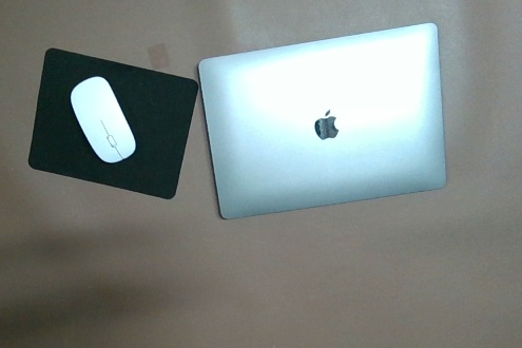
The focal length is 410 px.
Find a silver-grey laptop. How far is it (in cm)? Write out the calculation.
Pixel: (331, 120)
Opposite edges: (210, 139), (441, 104)
Size in pixels = √((441 - 210)² + (139 - 104)²) = 234 px
Real size ≈ 30.0 cm
Depth = focal length × real size / size in pixels = 410 × 30.0 / 234 = 52.6 cm
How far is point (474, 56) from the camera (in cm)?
51.3
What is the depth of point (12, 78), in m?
0.540
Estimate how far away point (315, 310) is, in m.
0.578
